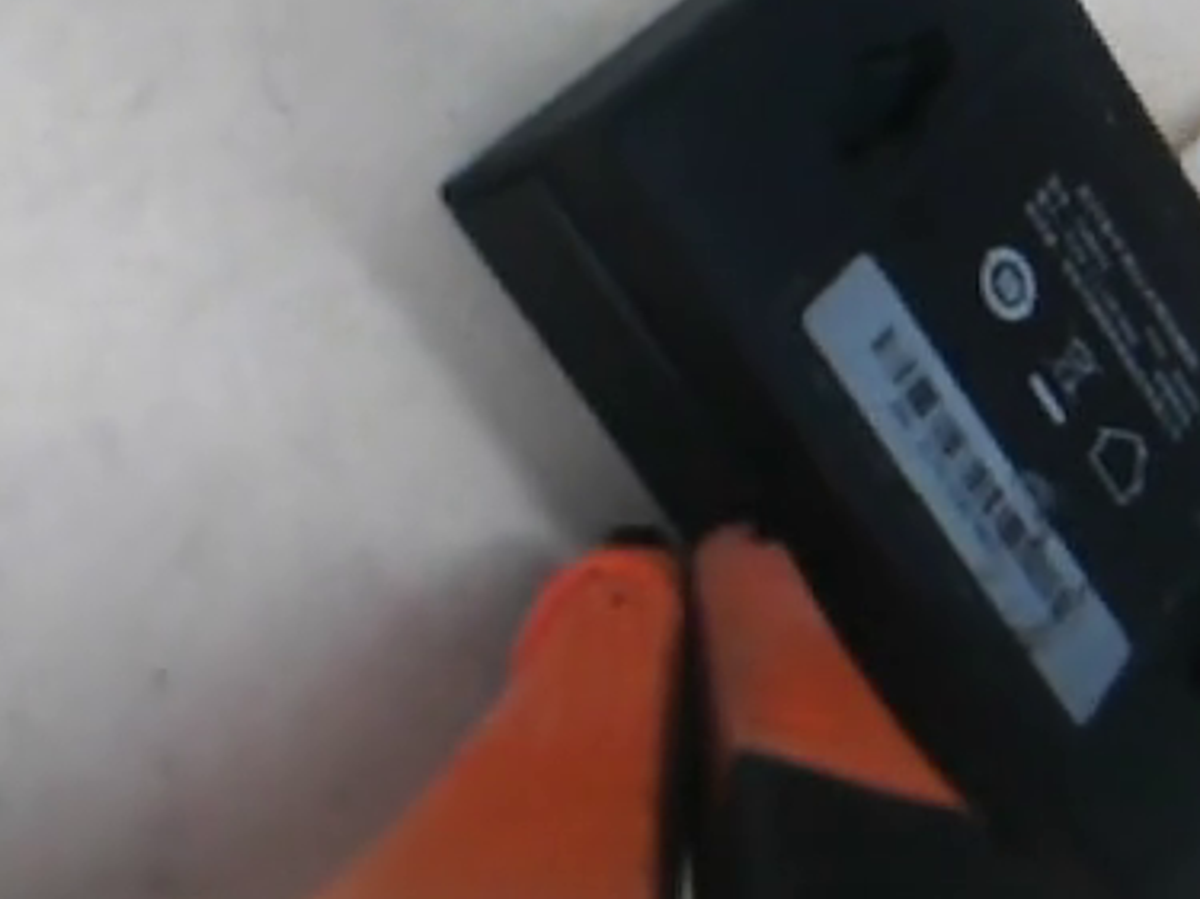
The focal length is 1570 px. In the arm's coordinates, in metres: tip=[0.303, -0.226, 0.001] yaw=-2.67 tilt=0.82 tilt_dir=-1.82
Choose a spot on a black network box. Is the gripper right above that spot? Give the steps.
Black network box: at (945, 331)
Going straight down, the gripper lands at: (702, 643)
Offset right in the image ≈ 0.008 m
Offset up in the image ≈ 0.023 m
Image right, in the arm's axes = (cos(yaw), sin(yaw)) = (cos(-2.67), sin(-2.67)) = (-0.891, -0.454)
Image up, in the arm's axes = (-sin(yaw), cos(yaw)) = (0.454, -0.891)
Move = offset right · image right + offset up · image up = 0.008 · (-0.891, -0.454) + 0.023 · (0.454, -0.891) = (0.003, -0.024) m
Goal = tip + move = (0.303, -0.226) + (0.003, -0.024) = (0.306, -0.250) m
Length of the move = √(0.003² + (-0.024)²) = 0.024 m
Lined up (within 0.02 m)? 0.024 ≥ 0.02, so no
